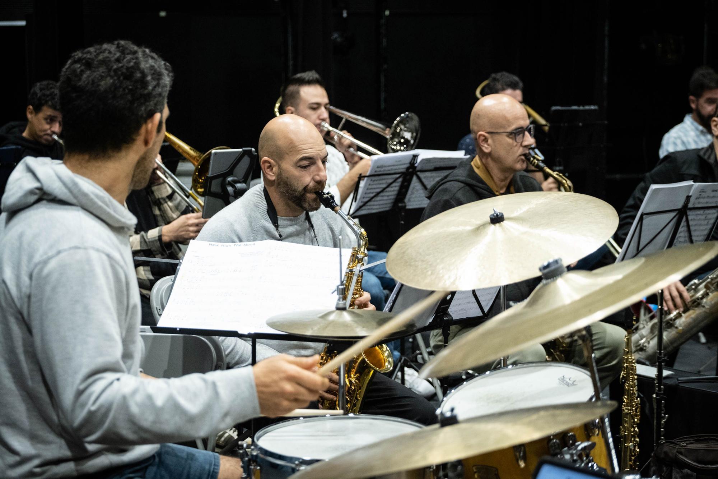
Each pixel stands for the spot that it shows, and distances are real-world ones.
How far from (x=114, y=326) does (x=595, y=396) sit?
1.21 metres

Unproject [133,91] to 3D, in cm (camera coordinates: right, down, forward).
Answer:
(-49, -32, 165)

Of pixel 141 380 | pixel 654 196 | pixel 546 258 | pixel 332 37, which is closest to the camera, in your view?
pixel 141 380

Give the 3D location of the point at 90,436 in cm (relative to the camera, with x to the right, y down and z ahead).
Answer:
(-53, 39, 147)

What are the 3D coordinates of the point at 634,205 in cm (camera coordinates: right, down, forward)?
(156, -19, 425)

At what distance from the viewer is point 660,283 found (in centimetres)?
156

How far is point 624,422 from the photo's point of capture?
2.97m

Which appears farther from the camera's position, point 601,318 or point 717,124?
point 717,124

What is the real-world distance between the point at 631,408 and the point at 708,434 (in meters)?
0.29

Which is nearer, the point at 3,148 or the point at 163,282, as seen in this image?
the point at 163,282

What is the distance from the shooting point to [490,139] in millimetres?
3820

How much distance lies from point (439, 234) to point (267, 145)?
4.30ft

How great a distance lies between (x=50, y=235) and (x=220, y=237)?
152 centimetres

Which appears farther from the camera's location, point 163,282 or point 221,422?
point 163,282

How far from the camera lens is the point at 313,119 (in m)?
5.27

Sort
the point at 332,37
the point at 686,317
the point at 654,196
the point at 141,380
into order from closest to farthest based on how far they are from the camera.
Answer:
the point at 141,380, the point at 654,196, the point at 686,317, the point at 332,37

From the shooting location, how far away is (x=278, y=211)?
10.6 feet

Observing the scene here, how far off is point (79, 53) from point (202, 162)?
2.78 meters

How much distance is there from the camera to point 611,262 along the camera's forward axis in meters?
4.59

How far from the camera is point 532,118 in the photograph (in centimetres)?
652

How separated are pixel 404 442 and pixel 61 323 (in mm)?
711

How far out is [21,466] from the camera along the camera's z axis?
154 cm

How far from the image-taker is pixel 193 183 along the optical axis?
4523 mm
